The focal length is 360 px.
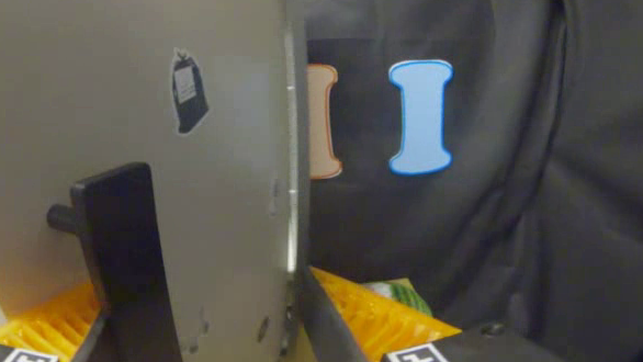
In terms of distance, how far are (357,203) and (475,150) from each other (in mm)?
338

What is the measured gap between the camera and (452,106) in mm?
819

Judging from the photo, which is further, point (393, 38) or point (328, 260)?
point (328, 260)

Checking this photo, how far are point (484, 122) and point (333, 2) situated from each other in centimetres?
49.4

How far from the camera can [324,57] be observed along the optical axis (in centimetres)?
80.6

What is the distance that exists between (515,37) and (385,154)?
1.561ft

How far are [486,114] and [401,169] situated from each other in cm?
26.7

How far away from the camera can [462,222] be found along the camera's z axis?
3.017 feet

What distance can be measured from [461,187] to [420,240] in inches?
7.64

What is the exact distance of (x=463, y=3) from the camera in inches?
28.70

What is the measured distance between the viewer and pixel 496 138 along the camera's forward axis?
82.3 cm

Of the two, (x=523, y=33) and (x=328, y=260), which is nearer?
(x=523, y=33)

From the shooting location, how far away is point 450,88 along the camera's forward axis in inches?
31.68

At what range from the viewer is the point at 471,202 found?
2.927 feet

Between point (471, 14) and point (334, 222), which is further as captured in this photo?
point (334, 222)

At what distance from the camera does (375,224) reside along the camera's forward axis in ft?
3.082

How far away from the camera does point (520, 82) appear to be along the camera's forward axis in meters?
0.760

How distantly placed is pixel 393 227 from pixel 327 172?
0.246m

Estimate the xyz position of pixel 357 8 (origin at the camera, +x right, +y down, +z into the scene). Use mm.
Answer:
(107, -456, 760)

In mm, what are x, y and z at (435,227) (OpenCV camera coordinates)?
(308, 147, 928)

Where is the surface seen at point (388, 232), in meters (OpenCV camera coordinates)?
(0.184, 0.157, 0.944)
